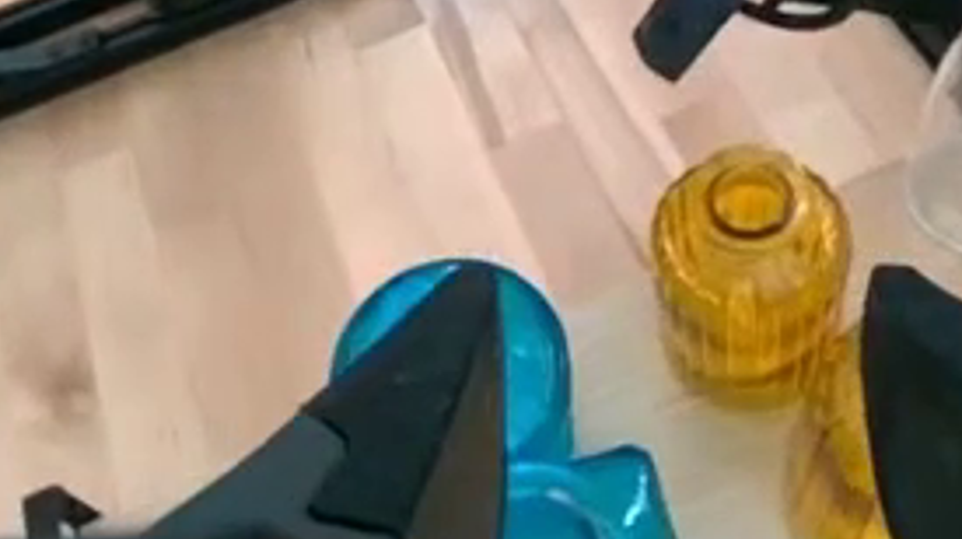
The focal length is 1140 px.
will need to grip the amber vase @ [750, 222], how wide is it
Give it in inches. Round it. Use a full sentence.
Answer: To fit around the amber vase @ [750, 222], the fingers should spread 2 inches.
